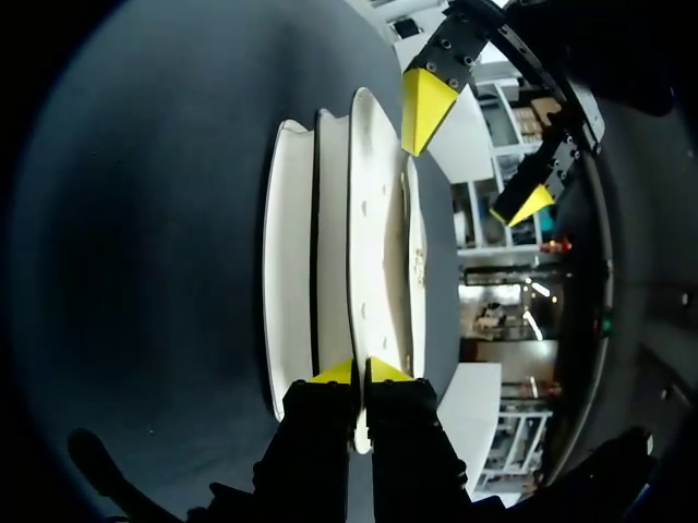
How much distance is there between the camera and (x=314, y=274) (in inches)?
4.61

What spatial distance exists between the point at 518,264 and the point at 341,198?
287.6 centimetres

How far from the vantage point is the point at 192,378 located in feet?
0.268

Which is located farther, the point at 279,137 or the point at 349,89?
the point at 349,89

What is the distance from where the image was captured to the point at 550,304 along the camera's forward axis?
2519 millimetres

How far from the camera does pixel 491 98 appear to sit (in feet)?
7.430

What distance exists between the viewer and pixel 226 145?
101 millimetres

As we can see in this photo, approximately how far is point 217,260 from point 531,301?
3.734 meters

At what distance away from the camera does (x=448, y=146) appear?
445 mm

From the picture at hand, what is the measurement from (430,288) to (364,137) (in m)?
0.321

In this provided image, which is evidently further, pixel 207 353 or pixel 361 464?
pixel 361 464

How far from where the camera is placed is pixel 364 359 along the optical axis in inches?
4.19

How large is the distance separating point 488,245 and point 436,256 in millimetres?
2293

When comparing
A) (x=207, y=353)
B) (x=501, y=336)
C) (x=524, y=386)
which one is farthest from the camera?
(x=501, y=336)

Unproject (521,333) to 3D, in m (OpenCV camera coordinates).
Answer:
(2.435, 0.949, 2.783)

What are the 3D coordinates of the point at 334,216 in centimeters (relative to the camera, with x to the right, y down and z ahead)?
(-1.3, -2.7, 11.2)

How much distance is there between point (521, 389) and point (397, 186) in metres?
3.261

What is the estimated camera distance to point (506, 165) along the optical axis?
2063mm

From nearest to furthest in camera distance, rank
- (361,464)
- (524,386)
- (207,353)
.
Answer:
(207,353) → (361,464) → (524,386)

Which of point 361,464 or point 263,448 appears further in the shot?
point 361,464

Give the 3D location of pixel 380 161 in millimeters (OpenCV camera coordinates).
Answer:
(12, -67, 131)

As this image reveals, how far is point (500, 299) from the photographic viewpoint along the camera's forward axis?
307.8 centimetres

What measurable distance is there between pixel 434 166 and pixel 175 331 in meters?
0.576
